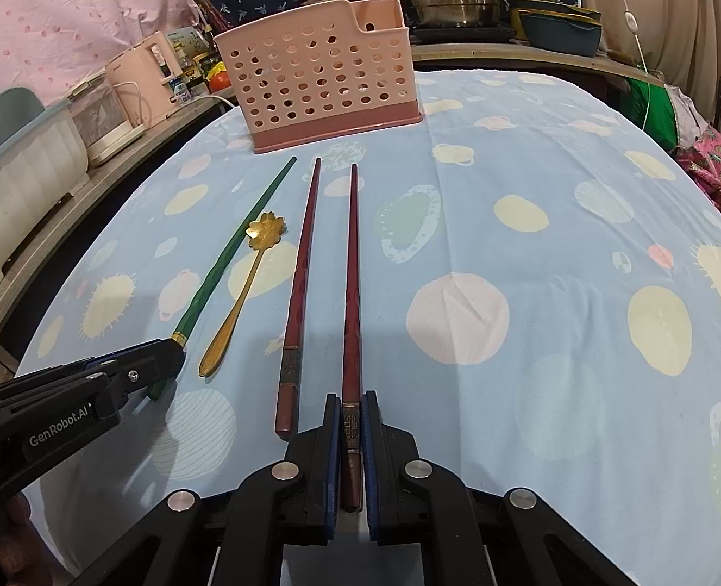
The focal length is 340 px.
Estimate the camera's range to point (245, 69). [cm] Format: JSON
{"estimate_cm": 27}

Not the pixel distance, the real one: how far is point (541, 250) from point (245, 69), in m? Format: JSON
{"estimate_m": 0.31}

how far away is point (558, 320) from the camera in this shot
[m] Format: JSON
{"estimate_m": 0.13}

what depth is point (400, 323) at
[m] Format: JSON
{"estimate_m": 0.15}

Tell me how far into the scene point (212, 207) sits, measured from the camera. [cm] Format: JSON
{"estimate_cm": 27}

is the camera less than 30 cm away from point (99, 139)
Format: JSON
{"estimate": false}

